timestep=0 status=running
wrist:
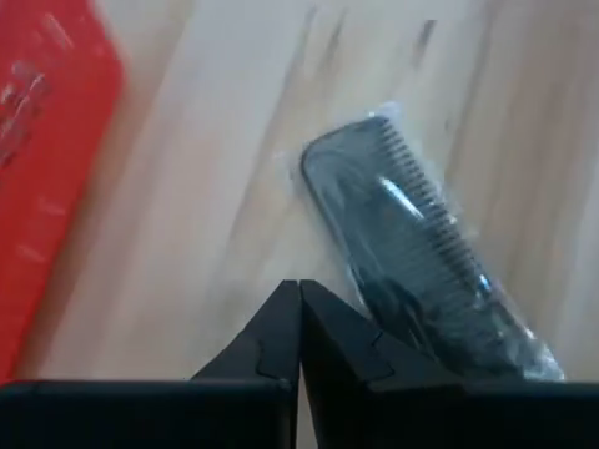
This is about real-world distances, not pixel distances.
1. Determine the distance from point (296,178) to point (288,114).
roughly 2.1 cm
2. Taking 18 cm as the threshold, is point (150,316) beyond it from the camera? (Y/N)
N
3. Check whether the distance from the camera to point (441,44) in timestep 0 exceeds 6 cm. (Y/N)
Y
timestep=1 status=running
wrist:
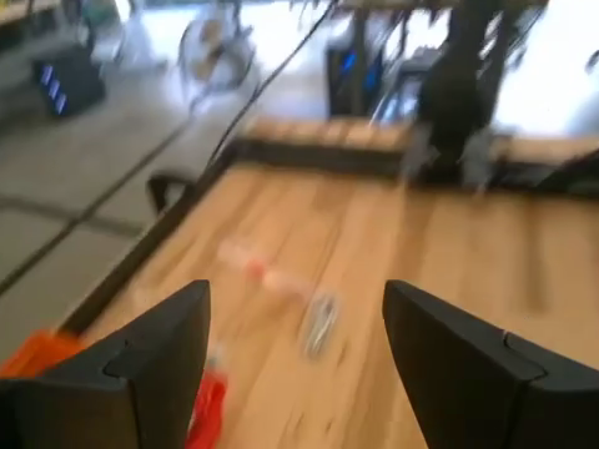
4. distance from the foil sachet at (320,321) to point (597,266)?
32.6 cm
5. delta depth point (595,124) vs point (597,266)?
It's 182.9 cm farther away.
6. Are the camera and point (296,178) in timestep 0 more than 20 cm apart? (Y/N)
N
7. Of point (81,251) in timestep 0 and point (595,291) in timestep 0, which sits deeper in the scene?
It would be point (81,251) in timestep 0.
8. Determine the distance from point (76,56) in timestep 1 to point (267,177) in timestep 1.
About 335.5 cm.
